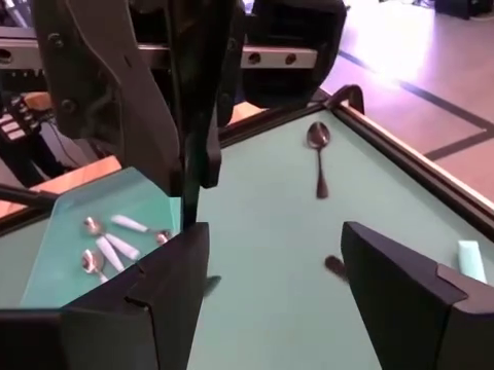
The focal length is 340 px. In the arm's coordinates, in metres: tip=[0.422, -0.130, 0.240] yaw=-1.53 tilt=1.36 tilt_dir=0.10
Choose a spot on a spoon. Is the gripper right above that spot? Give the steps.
Spoon: at (193, 134)
Spot straight below the gripper: below the image
Gap right in the image ≈ -0.017 m
Gap up in the image ≈ 0.009 m
Image right, in the arm's axes = (cos(yaw), sin(yaw)) = (cos(-1.53), sin(-1.53)) = (0.041, -0.999)
Image up, in the arm's axes = (-sin(yaw), cos(yaw)) = (0.999, 0.041)
Move = gap right · image right + gap up · image up = -0.017 · (0.041, -0.999) + 0.009 · (0.999, 0.041) = (0.008, 0.017) m
New position = tip + move = (0.422, -0.130) + (0.008, 0.017) = (0.430, -0.113) m
Length of the move = √(0.008² + 0.017²) = 0.019 m
Lined up (within 0.02 m)? 0.019 < 0.02, so yes
